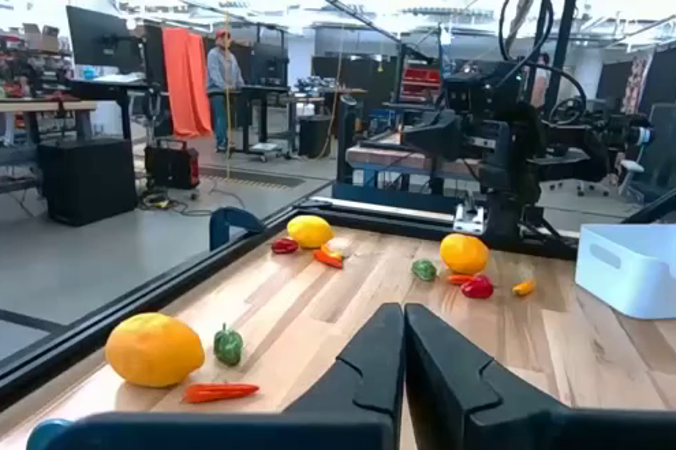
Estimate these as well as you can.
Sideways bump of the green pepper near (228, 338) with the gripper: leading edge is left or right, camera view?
left
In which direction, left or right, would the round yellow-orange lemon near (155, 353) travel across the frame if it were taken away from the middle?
left
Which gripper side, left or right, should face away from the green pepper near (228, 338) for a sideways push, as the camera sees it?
right
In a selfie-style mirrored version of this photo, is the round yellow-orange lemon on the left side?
no
